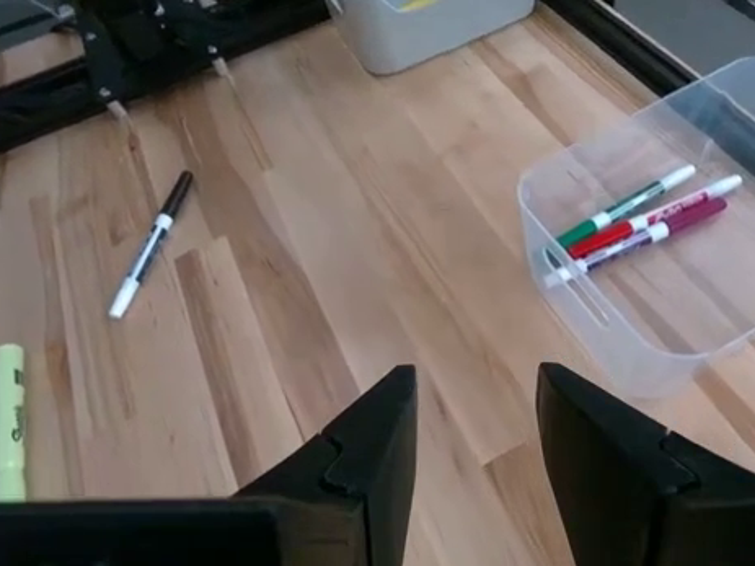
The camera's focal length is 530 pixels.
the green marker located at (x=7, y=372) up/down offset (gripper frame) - 11.9 centimeters down
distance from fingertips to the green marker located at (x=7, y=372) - 39.0 centimeters
